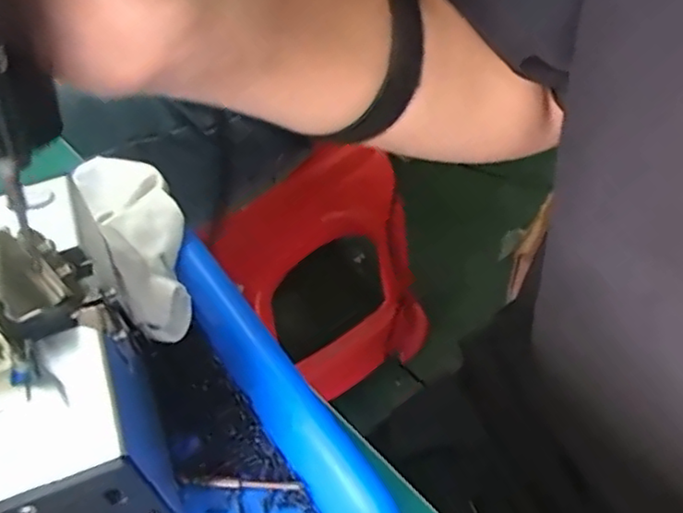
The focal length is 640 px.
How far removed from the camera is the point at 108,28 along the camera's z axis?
163 mm

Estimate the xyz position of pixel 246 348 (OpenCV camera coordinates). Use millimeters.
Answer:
(-42, 41, 285)

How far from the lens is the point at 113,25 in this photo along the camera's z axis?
162mm

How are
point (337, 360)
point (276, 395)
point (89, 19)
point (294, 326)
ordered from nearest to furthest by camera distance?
point (89, 19) < point (276, 395) < point (337, 360) < point (294, 326)

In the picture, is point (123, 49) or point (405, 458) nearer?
point (123, 49)

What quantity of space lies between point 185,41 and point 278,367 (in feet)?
0.48

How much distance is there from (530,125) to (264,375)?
0.607 feet

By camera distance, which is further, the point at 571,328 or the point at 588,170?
the point at 571,328

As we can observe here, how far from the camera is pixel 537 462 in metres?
0.41

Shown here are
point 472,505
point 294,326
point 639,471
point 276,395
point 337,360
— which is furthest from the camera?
point 294,326

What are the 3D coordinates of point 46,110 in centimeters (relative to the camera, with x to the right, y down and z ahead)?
(-7.6, -3.8, 16.5)

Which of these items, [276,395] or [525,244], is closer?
[276,395]

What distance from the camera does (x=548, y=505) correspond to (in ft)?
1.29

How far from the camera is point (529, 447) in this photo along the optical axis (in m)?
0.41

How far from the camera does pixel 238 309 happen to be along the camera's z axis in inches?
11.56

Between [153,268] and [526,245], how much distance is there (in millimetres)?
749

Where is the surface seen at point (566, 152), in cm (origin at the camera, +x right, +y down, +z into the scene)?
(10.5, -4.8, 30.0)

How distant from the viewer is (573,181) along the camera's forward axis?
0.957 feet

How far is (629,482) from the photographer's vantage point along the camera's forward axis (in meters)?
0.33

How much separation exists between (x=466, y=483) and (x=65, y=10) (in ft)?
1.19

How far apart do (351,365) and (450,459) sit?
1.737ft

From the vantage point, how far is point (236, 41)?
19.1 cm

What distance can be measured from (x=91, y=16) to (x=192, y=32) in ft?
0.09
